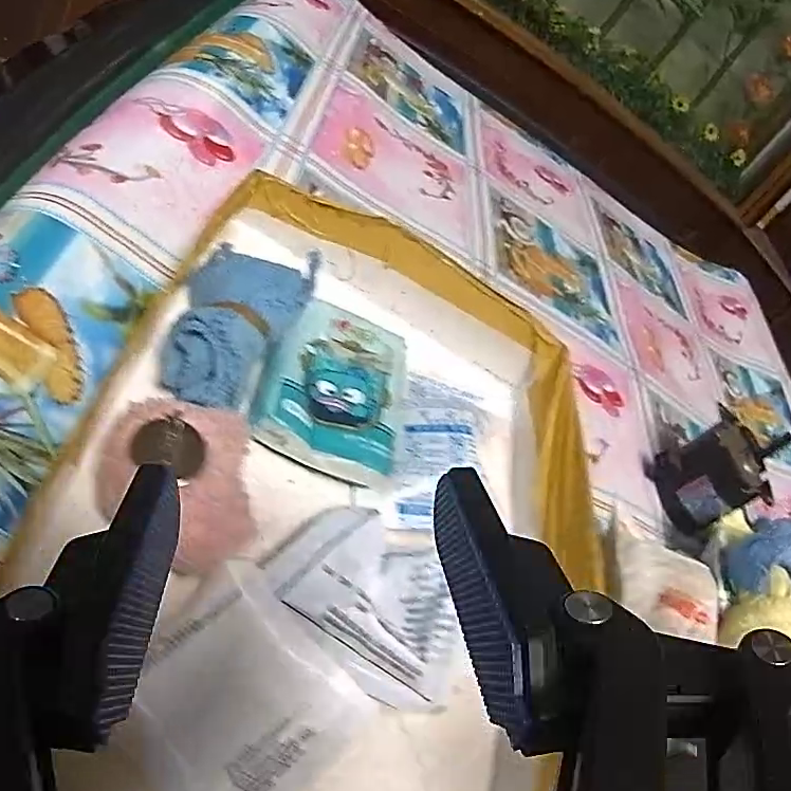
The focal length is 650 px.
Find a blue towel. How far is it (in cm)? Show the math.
Position in the image: (244, 301)
Edge pixels: (188, 290), (272, 341)
Size in pixels = √((272 - 188)² + (341 - 290)²) = 98 px
Actual size ≈ 3.6 cm
Depth = focal length × actual size / size in pixels = 650 × 3.6 / 98 = 23.9 cm
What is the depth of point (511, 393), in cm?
33.5
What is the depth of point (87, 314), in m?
0.233
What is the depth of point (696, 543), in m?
0.350
